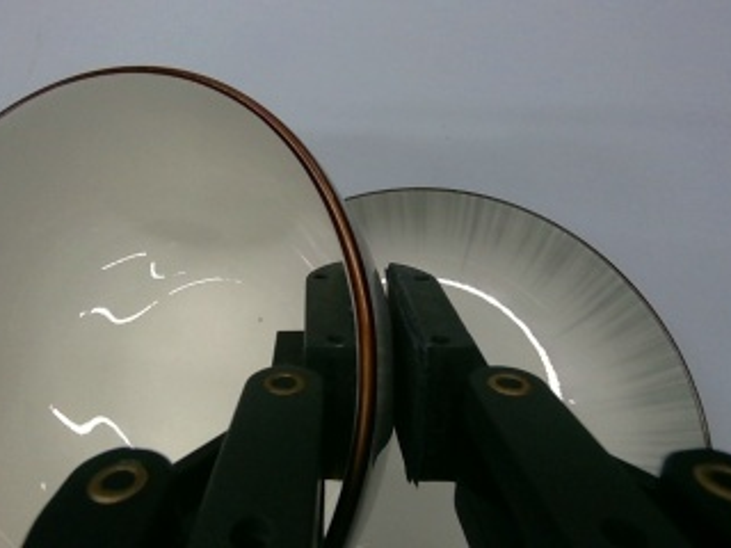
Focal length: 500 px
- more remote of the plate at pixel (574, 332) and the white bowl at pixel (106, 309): the plate
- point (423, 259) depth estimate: 205 mm
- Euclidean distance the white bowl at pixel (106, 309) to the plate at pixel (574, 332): 168 mm
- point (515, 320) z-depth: 199 mm
